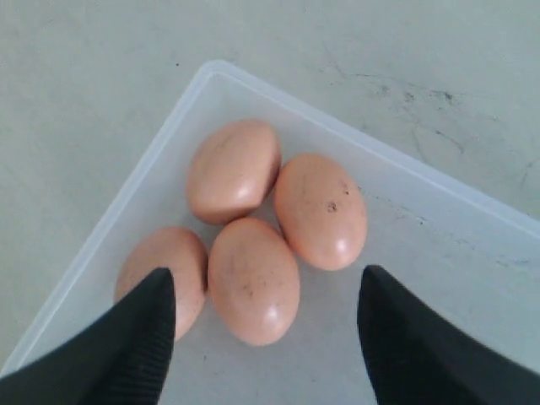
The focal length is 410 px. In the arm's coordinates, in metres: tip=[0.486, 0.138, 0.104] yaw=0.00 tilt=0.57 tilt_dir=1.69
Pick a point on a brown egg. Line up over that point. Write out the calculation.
Brown egg: at (254, 278)
Spot straight below the gripper: (274, 288)
Gap right in the image ≈ -0.009 m
Gap up in the image ≈ 0.004 m
Image right, in the arm's axes = (cos(yaw), sin(yaw)) = (cos(0.00), sin(0.00)) = (1.000, 0.000)
Image up, in the arm's axes = (-sin(yaw), cos(yaw)) = (0.000, 1.000)
Move = gap right × image right + gap up × image up = -0.009 × (1.000, 0.000) + 0.004 × (0.000, 1.000) = (-0.009, 0.004) m
New position = tip + move = (0.486, 0.138) + (-0.009, 0.004) = (0.477, 0.142) m
Distance to move = √((-0.009)² + 0.004²) = 0.010 m
Lined up to begin with (within 0.02 m)? 0.010 < 0.02, so yes
